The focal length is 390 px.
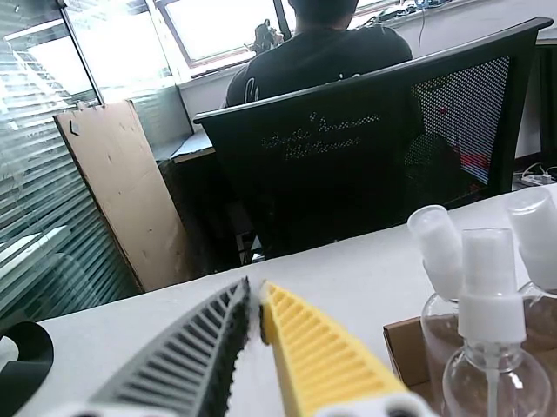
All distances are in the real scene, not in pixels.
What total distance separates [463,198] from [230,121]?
417 millimetres

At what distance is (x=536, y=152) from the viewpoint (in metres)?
2.102

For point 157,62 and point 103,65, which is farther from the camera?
point 157,62

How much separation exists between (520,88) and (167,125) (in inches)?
56.22

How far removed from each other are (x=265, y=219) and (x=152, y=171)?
2.534ft

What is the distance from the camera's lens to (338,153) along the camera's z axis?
22.82 inches

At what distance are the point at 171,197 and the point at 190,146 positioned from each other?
35.0 centimetres

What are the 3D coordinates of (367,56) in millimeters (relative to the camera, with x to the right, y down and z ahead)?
(180, -309, 799)

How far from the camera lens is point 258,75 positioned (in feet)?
2.738

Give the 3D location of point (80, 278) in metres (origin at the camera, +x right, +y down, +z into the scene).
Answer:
(-0.516, 0.183, 1.024)

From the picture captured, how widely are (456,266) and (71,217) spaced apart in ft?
3.495

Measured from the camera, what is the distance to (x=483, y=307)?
0.156 meters

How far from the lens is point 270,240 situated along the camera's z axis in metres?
0.726

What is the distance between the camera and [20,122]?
93.2 centimetres

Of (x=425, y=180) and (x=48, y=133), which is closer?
(x=425, y=180)

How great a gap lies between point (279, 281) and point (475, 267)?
30.9cm

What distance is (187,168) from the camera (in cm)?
164.6

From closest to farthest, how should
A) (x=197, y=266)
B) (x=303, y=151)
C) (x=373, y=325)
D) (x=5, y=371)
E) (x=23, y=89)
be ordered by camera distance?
(x=373, y=325) < (x=5, y=371) < (x=303, y=151) < (x=23, y=89) < (x=197, y=266)

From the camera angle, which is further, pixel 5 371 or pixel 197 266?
pixel 197 266

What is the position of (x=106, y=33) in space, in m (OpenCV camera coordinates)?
(-0.594, -0.602, 1.356)

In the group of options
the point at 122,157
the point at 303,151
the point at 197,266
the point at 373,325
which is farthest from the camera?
the point at 197,266

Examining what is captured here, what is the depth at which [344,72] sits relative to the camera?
79.8cm

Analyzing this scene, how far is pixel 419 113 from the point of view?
544 mm
